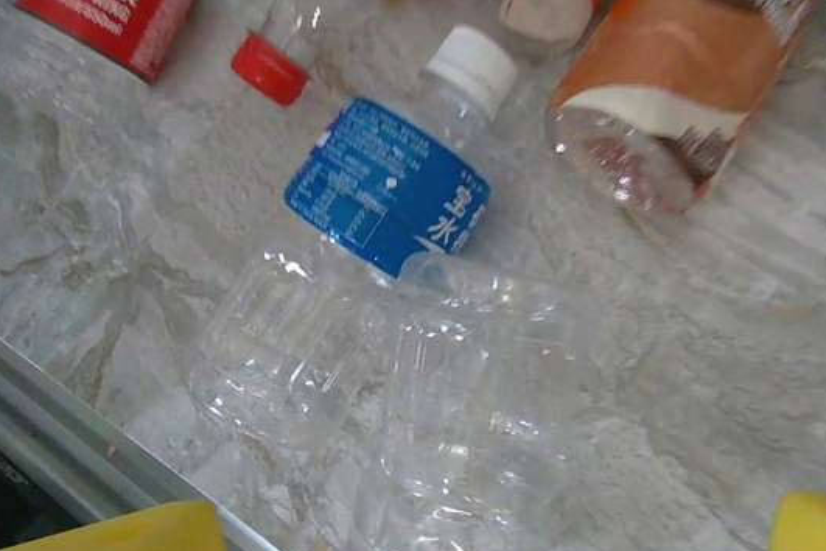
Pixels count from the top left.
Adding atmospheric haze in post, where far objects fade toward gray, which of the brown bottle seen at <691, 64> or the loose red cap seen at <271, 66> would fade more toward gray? the loose red cap
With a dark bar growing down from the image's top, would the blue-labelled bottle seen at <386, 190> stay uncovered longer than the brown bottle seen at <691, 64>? yes
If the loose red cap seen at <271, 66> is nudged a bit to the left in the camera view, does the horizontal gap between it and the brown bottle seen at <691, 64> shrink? no
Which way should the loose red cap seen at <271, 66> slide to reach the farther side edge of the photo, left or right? right
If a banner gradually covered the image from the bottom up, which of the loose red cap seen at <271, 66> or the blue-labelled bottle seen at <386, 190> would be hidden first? the blue-labelled bottle
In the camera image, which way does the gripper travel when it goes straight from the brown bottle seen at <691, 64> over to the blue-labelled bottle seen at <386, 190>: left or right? left
